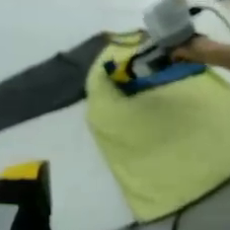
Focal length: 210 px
A straight line from the dark grey sleeve located at [12, 103] to the yellow shirt located at [170, 135] would be 291 mm long.
The spot at [9, 59] appears at a camera distance of 429 mm.
Looking through the camera, the spot at [60, 207] is about 265 mm away.
The camera depth at the dark grey sleeve located at [12, 103] is 359 mm.
Looking through the camera, the yellow shirt located at [170, 135] is about 357 mm away.
Checking the spot at [92, 97] against the spot at [92, 205], the one with less depth is the spot at [92, 205].
